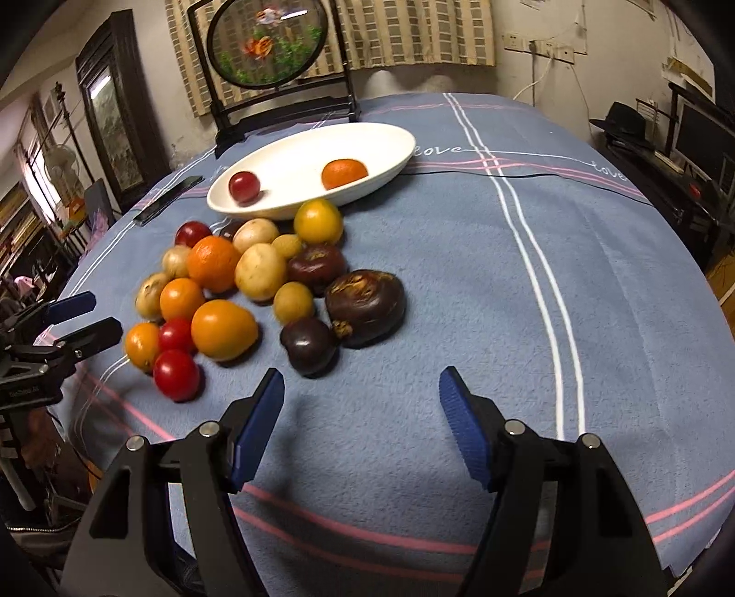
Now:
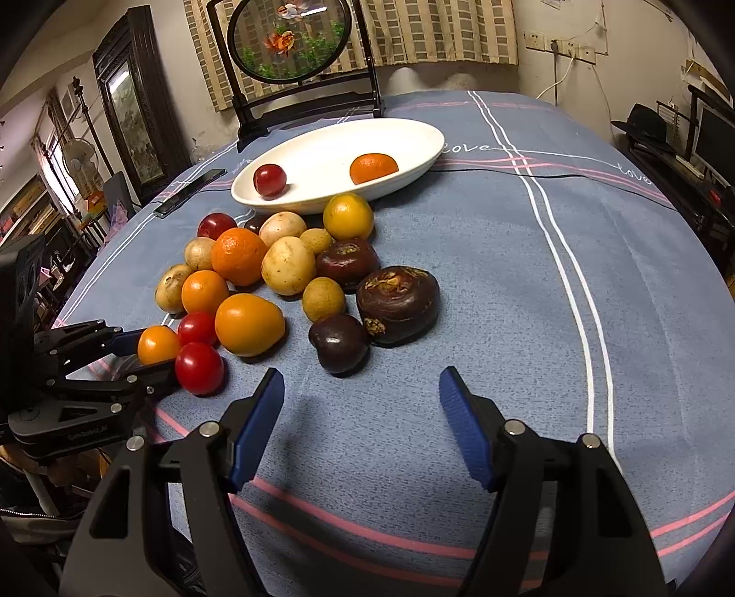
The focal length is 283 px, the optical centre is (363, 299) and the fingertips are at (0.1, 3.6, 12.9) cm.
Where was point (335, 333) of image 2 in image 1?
[304, 336]
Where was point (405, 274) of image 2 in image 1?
[370, 277]
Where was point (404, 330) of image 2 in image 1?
[371, 332]
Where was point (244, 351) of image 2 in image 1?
[219, 356]
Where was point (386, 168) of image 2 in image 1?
[355, 173]
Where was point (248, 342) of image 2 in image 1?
[223, 347]
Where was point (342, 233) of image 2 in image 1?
[312, 238]
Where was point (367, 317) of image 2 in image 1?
[335, 320]
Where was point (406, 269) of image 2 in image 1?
[372, 273]
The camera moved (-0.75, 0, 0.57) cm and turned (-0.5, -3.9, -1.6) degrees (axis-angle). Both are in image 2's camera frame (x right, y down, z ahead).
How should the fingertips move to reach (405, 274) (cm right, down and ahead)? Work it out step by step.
In image 1: (370, 277)
Lens distortion: small
Corrected for the turn = (370, 277) rotated by (0.5, 3.9, 1.6) degrees = (390, 275)
Shift in x = 390 - 405 = -15 px
Pixels from centre = 390 - 363 = 27 px
Depth = (focal length × move right - pixels from centre × move ahead) / shift = (283 × (-0.75) - 27 × 0.57) / (-15) = (-212.25 - 15.39) / (-15) = -227.64 / (-15) = 15.2 cm
Right of the camera = (x - centre x) × depth / focal length = (405 - 363) × 15.2 / 283 = 2.3 cm
Down from the camera = (y - centre y) × depth / focal length = (274 - 299) × 15.2 / 283 = -1.3 cm
From the fingertips = (right, down, depth) - fingertips = (2.3, -1.3, 15.2) - (0.1, 3.6, 12.9) = (2.2, -4.9, 2.3) cm
Is that point where the fingertips would close? no
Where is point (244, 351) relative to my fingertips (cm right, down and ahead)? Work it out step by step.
In image 1: (219, 356)
Lens distortion: too large to triangulate
Depth ≈ 14.7 cm
Right of the camera ≈ -6.7 cm
Down from the camera ≈ 2.9 cm
From the fingertips = (right, down, depth) - fingertips = (-6.7, 2.9, 14.7) - (0.1, 3.6, 12.9) = (-6.8, -0.7, 1.8) cm
Is that point where the fingertips would close? no
